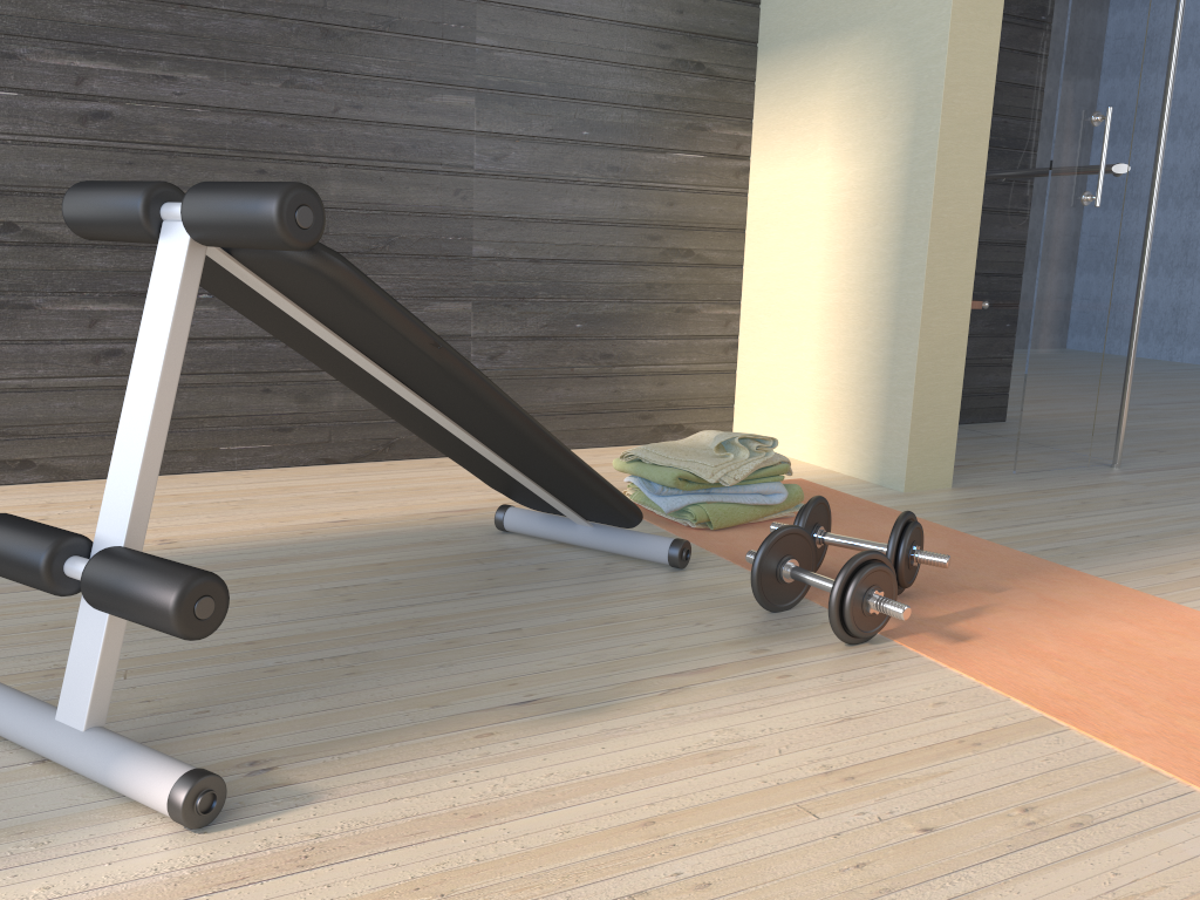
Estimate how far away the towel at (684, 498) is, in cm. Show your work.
Endpoints: (625, 481), (785, 488)
Physical size ≈ 43.0 cm
Apparent size = √((785 - 625)² + (488 - 481)²) = 160 px
Focal length ≈ 1040 px
Distance = focal length × physical size / apparent size = 1040 × 43.0 / 160 = 279.5 cm
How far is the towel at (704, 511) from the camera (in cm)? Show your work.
Endpoints: (628, 497), (803, 497)
Physical size ≈ 46.9 cm
Apparent size = 803 - 628 = 175 px
Distance = focal length × physical size / apparent size = 1040 × 46.9 / 175 = 278.7 cm
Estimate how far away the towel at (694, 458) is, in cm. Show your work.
Endpoints: (616, 467), (786, 458)
Physical size ≈ 45.5 cm
Apparent size = √((786 - 616)² + (467 - 458)²) = 170 px
Distance = focal length × physical size / apparent size = 1040 × 45.5 / 170 = 278.4 cm
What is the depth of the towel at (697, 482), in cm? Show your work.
Endpoints: (615, 469), (791, 472)
Physical size ≈ 47.4 cm
Apparent size = √((791 - 615)² + (472 - 469)²) = 176 px
Distance = focal length × physical size / apparent size = 1040 × 47.4 / 176 = 280.1 cm
